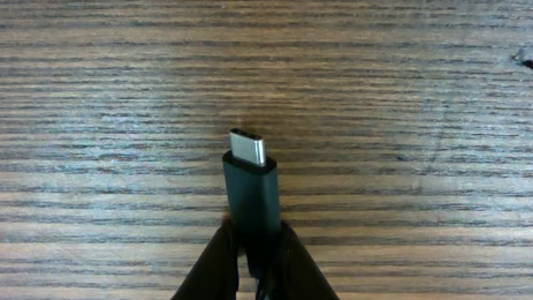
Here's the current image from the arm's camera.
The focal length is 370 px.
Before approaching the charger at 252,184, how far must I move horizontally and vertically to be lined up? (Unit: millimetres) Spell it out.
Left one millimetre / up twenty-one millimetres
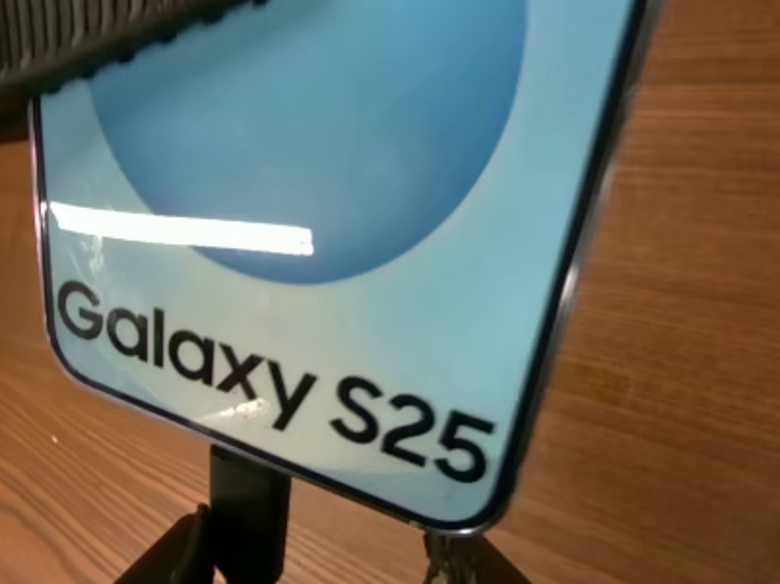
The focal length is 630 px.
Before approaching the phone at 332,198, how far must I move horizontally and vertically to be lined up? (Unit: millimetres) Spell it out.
Right one millimetre / up fifty-four millimetres
